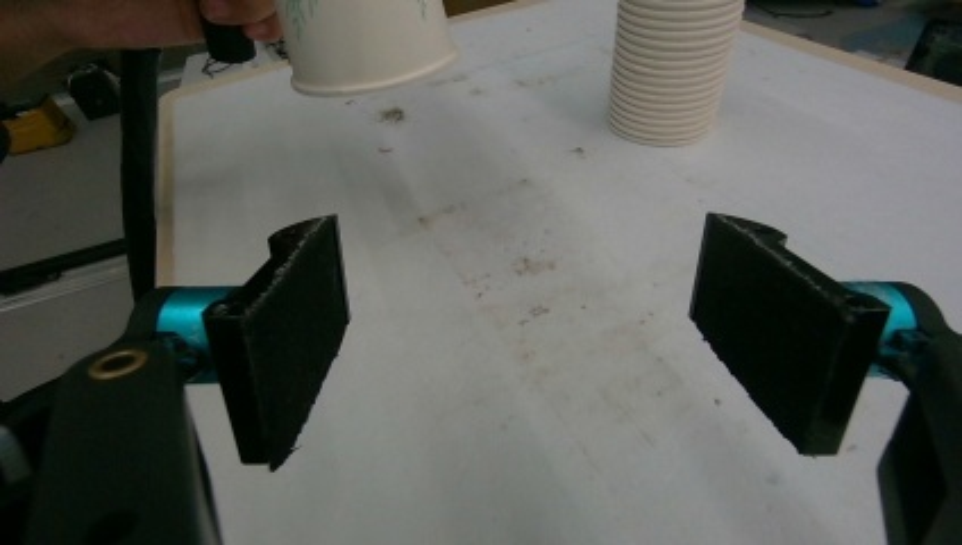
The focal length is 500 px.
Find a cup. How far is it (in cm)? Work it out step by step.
Position in the image: (366, 44)
Opposite edges: (287, 47), (452, 47)
Size in the image = 452 - 287 = 165 px
Physical size: about 6.4 cm
Distance = focal length * physical size / size in the image = 500 * 6.4 / 165 = 19.4 cm
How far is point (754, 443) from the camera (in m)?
0.177
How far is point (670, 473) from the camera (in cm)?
17.3
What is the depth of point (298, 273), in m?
0.090
